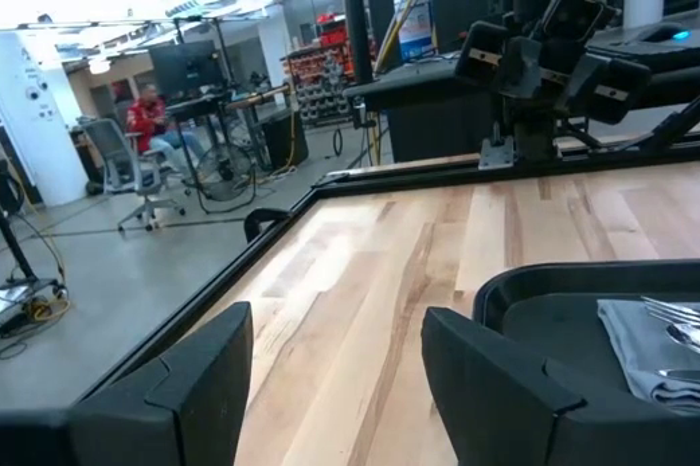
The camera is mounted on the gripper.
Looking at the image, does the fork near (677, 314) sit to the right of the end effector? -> Yes.
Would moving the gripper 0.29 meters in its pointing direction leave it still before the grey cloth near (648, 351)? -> No.
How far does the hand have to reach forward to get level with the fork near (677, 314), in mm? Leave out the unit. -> 180
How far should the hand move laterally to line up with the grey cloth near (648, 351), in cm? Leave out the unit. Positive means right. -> 23
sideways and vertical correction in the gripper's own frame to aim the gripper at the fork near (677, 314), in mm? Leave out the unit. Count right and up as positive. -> (264, -98)
